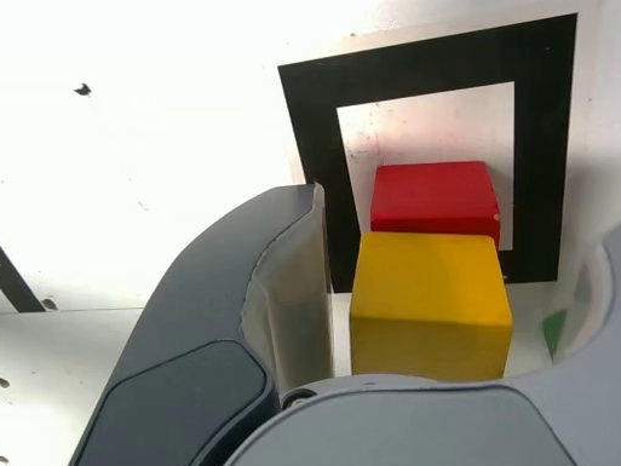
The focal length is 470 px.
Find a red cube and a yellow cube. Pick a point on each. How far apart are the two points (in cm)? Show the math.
Red cube: pixel (436, 199), depth ≈ 15.7 cm
Yellow cube: pixel (432, 306), depth ≈ 12.1 cm
Offset in the image plane ≈ 3.2 cm
Depth offset = 15.7 - 12.1 = 3.6 cm
Distance = sqrt(offset in the image plane^2 + depth offset^2) = sqrt(3.2^2 + 3.6^2) = 4.8 cm
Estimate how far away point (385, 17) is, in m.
0.154
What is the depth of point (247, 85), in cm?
17.4
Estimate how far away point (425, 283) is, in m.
0.128
